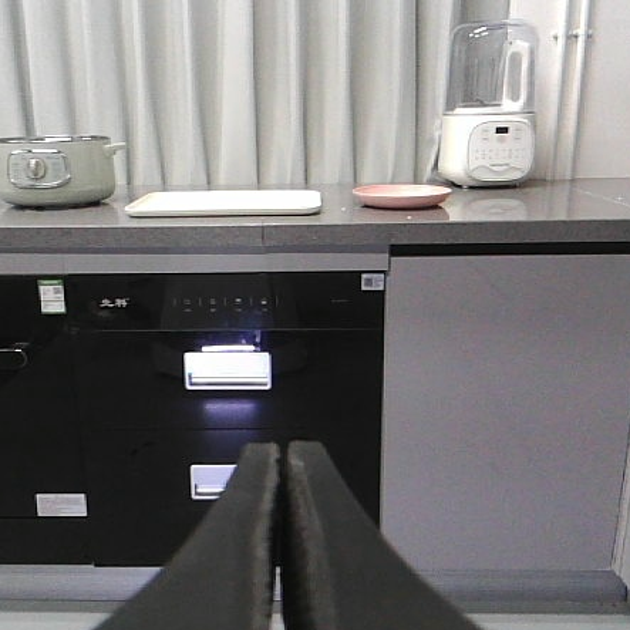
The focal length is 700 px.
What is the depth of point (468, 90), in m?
1.69
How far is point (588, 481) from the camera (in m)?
1.36
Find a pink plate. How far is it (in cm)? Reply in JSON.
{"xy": [374, 195], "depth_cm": 134.7}
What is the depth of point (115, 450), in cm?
138.5
